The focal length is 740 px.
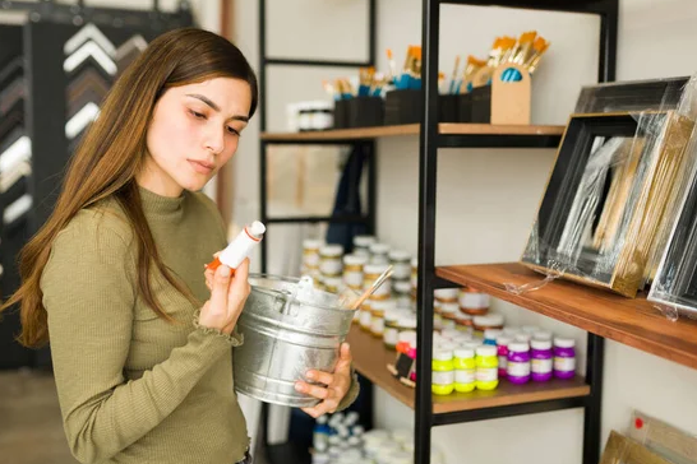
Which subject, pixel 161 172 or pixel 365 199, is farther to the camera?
pixel 365 199

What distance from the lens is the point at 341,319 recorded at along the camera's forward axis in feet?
4.05

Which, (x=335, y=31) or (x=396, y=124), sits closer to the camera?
(x=396, y=124)

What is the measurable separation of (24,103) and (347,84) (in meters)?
2.72

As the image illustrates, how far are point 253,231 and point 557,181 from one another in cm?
69

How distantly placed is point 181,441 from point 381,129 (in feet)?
2.98

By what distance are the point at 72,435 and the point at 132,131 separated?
0.48 m

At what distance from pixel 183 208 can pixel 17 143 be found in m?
3.35

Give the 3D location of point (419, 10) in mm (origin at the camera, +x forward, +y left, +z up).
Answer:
(2449, -236, 738)

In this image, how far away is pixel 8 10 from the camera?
429 cm

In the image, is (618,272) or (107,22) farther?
(107,22)

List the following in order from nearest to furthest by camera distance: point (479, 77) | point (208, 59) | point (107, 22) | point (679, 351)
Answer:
point (679, 351), point (208, 59), point (479, 77), point (107, 22)

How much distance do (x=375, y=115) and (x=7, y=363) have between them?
10.9ft

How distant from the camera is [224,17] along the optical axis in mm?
4467

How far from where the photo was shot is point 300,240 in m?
3.22

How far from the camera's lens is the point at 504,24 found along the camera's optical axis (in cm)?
201

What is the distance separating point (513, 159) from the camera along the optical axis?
197 centimetres

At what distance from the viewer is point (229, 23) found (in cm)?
445

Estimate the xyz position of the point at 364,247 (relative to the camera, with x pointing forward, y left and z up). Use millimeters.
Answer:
(2667, -58, -58)

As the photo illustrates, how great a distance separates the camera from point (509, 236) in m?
1.99

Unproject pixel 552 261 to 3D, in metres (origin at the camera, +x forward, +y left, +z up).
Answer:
(1.42, -0.39, -0.06)

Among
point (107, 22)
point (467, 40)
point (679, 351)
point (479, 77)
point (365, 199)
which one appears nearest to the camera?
point (679, 351)

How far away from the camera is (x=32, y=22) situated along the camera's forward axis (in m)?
4.12
